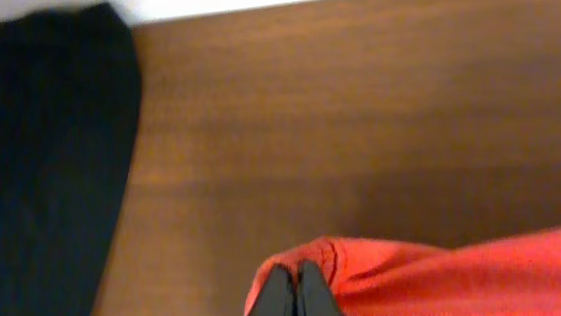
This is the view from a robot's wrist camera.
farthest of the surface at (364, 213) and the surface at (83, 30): the surface at (83, 30)
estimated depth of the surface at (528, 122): 26.5 cm
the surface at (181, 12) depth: 35.8 cm
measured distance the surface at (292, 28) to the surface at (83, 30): 18.4 cm
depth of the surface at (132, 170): 33.6 cm
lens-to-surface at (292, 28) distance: 33.1 cm
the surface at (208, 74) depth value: 34.1 cm
